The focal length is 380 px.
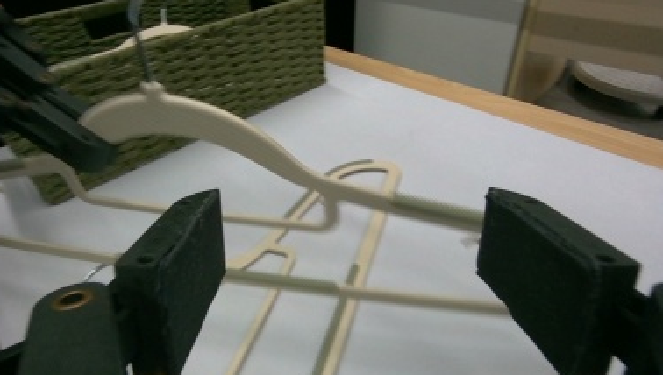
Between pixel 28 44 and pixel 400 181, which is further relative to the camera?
pixel 400 181

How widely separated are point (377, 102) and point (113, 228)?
335mm

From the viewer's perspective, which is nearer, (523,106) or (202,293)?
(202,293)

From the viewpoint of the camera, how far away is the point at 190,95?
16.27 inches

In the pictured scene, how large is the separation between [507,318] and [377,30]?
63.86 inches

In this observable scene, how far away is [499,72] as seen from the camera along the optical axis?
4.751 ft

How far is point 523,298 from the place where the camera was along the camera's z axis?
87 millimetres

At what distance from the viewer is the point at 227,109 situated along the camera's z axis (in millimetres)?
453

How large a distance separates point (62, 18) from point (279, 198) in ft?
1.45

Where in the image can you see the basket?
[237,39]

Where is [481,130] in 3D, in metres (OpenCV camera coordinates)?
(0.166, -0.063, 0.427)

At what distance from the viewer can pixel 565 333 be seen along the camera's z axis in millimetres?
75

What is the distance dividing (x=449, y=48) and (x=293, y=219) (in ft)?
4.64

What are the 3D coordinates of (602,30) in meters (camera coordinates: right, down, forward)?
(0.839, -0.487, 1.203)

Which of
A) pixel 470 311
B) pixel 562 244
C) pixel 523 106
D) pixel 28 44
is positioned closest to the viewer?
pixel 562 244

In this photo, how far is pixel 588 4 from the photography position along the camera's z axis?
1195 mm

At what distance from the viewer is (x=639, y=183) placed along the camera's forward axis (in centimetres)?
34.5

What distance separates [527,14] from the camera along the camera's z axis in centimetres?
132.2
